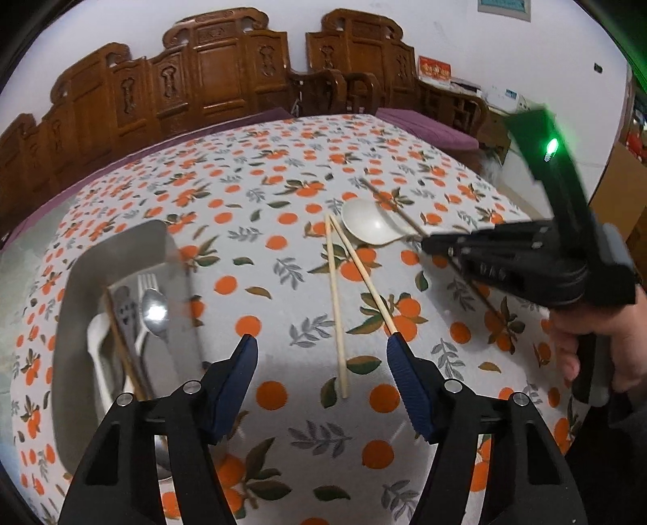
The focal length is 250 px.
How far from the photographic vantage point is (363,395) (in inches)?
6.02

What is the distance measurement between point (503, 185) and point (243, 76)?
177.8cm

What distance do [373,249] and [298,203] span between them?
111 mm

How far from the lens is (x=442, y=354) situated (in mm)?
172

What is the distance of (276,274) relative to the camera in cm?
22.0

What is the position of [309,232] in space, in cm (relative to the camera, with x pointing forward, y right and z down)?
(25.8, -1.4, -4.4)

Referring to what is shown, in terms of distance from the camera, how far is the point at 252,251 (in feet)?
0.78

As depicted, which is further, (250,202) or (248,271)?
(250,202)

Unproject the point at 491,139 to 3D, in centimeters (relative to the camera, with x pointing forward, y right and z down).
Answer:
(111.0, 104.5, -83.9)

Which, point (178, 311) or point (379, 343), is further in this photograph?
point (379, 343)

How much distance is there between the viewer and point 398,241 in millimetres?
253

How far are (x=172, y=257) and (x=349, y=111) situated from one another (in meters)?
0.92

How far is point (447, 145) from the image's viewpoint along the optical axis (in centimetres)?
84.5

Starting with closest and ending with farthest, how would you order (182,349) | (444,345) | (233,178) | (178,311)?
1. (182,349)
2. (178,311)
3. (444,345)
4. (233,178)

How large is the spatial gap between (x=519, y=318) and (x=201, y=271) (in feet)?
1.05

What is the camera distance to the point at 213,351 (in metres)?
0.17

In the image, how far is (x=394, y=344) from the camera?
0.11 m
